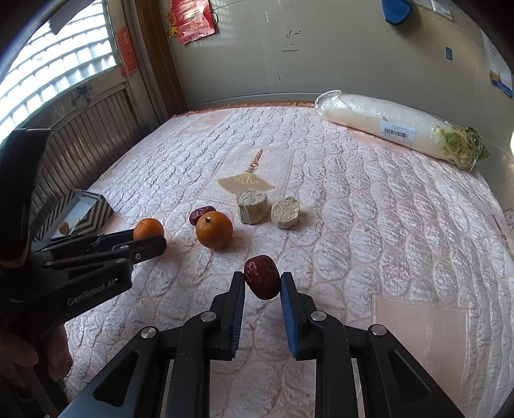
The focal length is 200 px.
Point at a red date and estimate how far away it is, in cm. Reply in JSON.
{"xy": [261, 272], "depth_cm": 11.6}
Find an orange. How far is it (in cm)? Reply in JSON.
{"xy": [215, 228], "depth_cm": 15.9}
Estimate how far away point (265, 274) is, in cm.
11.5
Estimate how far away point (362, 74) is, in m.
0.42
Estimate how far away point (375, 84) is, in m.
0.42
